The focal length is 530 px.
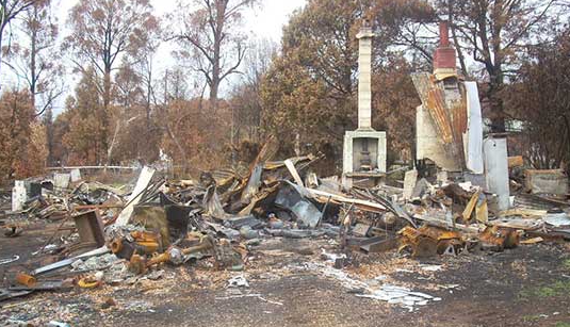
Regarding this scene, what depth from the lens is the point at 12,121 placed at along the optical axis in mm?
25536

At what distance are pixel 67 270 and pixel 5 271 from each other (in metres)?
1.12

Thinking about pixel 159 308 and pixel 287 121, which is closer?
pixel 159 308

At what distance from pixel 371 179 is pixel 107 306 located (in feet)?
43.0

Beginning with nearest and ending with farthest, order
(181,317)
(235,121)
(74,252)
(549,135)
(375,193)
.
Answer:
(181,317)
(74,252)
(375,193)
(549,135)
(235,121)

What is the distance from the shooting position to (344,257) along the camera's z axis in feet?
28.0

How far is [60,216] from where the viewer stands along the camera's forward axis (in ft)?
46.3

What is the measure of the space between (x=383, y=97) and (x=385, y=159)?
21.3ft

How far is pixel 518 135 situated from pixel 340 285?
18.8m

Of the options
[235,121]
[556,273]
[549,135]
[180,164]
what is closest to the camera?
[556,273]

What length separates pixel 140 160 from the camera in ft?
113

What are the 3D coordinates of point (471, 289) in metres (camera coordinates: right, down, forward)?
(2.32, 1.56, 6.49)

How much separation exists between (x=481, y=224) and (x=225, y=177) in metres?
7.93

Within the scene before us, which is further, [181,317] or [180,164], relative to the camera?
[180,164]

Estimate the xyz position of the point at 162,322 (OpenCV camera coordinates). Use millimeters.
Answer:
(-1238, 1606, 5368)

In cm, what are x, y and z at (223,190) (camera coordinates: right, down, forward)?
(-171, 74, 1472)

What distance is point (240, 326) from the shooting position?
5.22 m

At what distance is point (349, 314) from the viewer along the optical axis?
552 centimetres

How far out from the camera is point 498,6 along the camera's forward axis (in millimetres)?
21716

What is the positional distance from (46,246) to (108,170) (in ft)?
60.9

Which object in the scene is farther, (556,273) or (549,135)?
(549,135)

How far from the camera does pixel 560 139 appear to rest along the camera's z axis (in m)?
19.1

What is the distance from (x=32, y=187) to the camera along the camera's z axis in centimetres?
1756
